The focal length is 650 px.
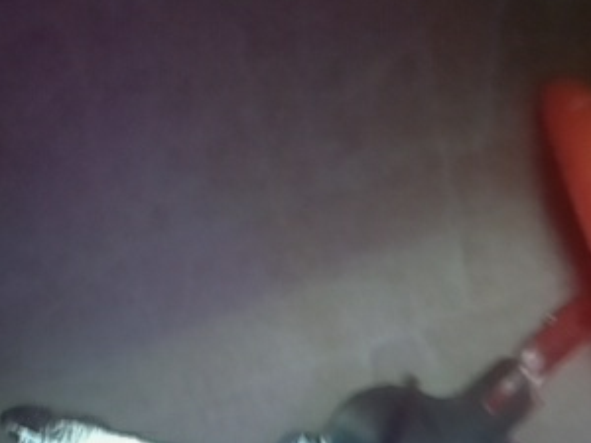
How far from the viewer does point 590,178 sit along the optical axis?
84mm

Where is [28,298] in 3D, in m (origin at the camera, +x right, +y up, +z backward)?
(-0.030, -0.008, -0.070)

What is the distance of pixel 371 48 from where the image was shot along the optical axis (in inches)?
3.07

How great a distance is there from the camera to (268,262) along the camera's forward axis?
82 millimetres

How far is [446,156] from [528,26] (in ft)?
0.06

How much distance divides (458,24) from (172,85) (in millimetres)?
36

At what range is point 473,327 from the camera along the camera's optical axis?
0.286 ft

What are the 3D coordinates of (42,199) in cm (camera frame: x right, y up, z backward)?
(-2.6, 0.3, -6.7)

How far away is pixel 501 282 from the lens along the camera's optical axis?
90mm

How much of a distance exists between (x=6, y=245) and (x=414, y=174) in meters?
0.05

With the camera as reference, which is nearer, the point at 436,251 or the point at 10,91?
the point at 10,91

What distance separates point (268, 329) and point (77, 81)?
0.04m

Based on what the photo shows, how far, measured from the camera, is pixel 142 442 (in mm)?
74

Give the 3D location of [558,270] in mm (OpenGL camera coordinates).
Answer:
(37, -7, -92)

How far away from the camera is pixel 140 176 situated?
0.07 metres

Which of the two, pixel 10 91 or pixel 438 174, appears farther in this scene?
pixel 438 174

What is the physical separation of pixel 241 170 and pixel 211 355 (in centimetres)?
2.3

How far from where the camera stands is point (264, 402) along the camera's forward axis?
7.8 cm

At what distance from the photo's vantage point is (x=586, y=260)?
0.09 metres

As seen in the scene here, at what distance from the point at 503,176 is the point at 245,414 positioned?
4.8 centimetres
